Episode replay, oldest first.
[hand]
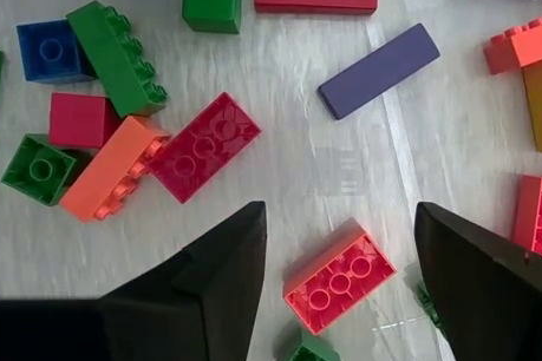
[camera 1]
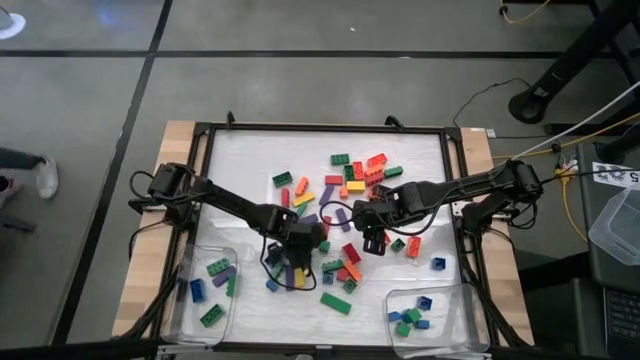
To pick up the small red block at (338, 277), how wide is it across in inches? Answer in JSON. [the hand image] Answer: {"answer_in": 1.6}
